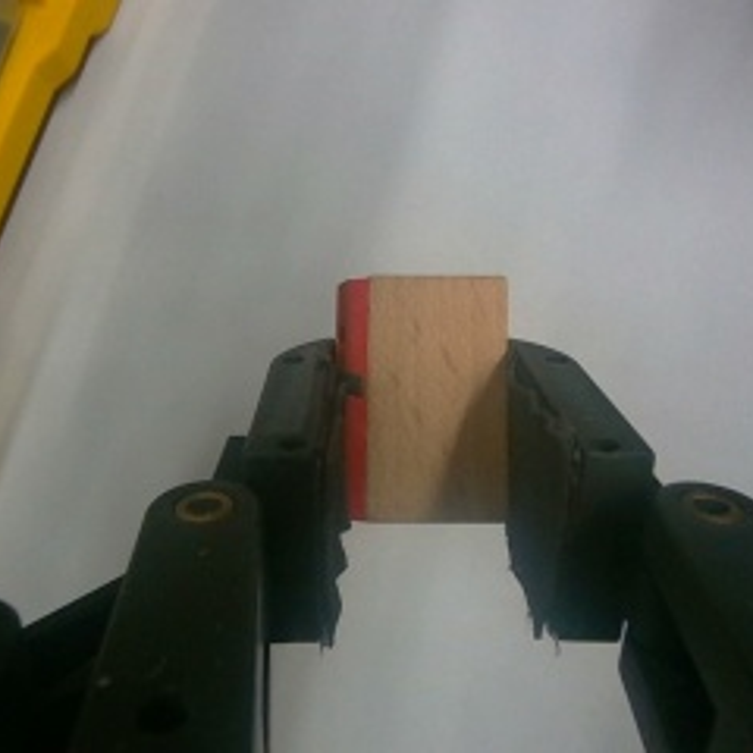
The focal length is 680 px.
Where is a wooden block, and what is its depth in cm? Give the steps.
Location: (434, 327)
Opposite edges: (423, 277), (423, 519)
Span in pixels = 519 - 277 = 242 px
Physical span: about 3.1 cm
Distance from the camera = focal length * physical span / span in pixels = 680 * 3.1 / 242 = 8.7 cm
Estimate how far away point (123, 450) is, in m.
0.224
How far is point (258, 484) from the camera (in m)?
0.073
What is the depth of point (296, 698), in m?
0.206
